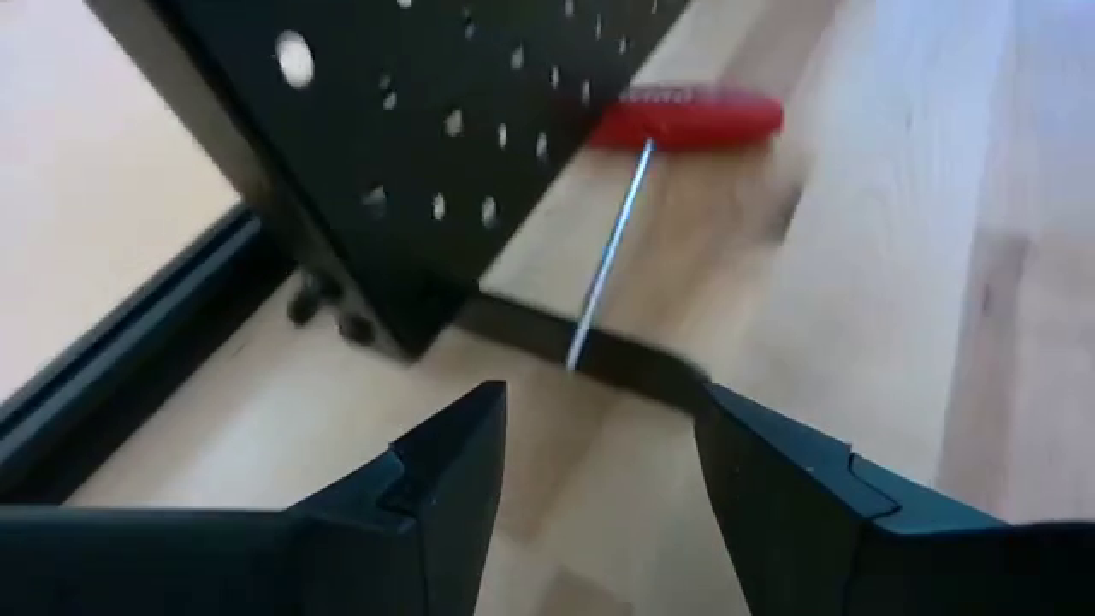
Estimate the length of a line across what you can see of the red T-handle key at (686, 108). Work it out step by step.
Actual span ≈ 2.2 cm
Endpoints: (686, 86), (686, 149)
Span in the image = 149 − 86 = 63 px
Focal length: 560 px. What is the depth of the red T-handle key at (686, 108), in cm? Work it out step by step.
Distance = focal length × actual span / span in the image = 560 × 2.2 / 63 = 19.6 cm
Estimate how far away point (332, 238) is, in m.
0.10
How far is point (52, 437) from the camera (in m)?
0.13
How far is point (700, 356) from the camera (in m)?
0.15
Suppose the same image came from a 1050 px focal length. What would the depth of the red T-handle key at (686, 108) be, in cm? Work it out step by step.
Distance = focal length × actual span / span in the image = 1050 × 2.2 / 63 = 36.7 cm
